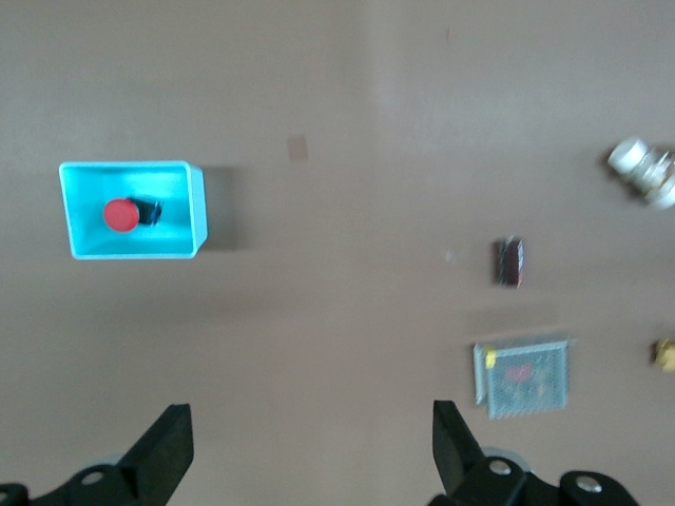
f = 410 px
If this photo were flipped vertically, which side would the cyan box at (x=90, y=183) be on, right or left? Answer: Left.
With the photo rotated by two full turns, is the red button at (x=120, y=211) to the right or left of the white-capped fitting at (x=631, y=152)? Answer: Left.
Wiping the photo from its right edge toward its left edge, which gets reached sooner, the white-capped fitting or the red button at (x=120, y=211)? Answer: The white-capped fitting.
